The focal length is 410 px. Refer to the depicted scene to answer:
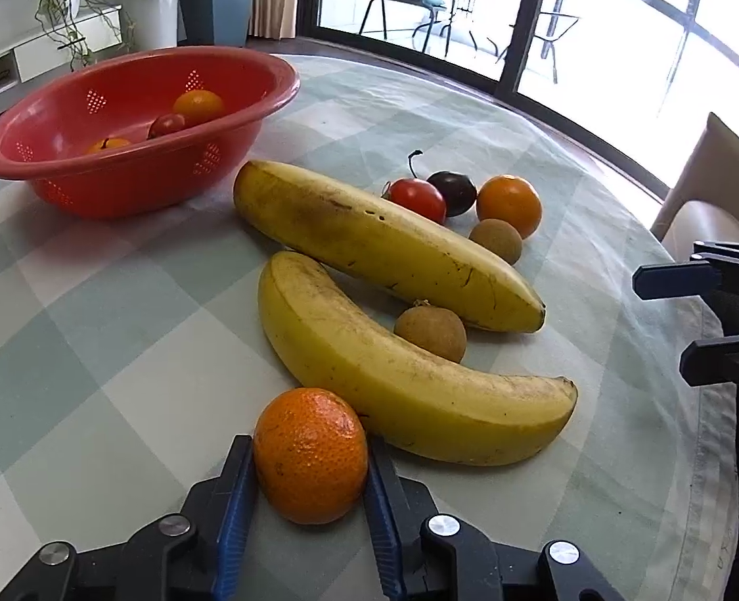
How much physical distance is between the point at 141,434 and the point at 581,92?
2830 millimetres

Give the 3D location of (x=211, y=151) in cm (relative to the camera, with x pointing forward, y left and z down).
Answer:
(18.9, 7.8, -7.9)

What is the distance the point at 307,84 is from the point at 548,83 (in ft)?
7.999

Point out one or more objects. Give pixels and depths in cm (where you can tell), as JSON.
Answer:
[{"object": "small orange mandarin", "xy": [311, 455], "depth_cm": 9.6}, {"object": "tomato", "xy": [416, 198], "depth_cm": 21.4}, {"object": "beige chair", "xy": [715, 200]}, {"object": "dark plum", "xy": [453, 191], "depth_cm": 23.6}, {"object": "brown kiwi", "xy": [429, 334], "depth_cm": 15.8}, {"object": "red basket", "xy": [136, 120], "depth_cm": 27.4}]

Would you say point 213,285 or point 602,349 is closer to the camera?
point 213,285

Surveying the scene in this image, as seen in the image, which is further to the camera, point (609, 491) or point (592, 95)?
point (592, 95)

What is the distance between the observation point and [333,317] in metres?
0.146

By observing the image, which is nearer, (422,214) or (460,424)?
(460,424)

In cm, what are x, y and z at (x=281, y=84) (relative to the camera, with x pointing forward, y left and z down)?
(22.2, 4.9, -13.5)

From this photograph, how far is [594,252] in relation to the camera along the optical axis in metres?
0.268

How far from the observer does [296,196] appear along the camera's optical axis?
0.176 metres

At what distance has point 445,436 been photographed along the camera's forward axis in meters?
0.130

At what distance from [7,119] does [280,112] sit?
0.226m

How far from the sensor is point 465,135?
13.77 inches

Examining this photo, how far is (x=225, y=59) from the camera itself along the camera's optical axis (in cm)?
27.0

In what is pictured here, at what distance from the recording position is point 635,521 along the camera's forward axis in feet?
0.450

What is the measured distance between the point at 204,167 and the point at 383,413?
15.6 centimetres

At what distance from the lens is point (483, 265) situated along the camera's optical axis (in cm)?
17.4
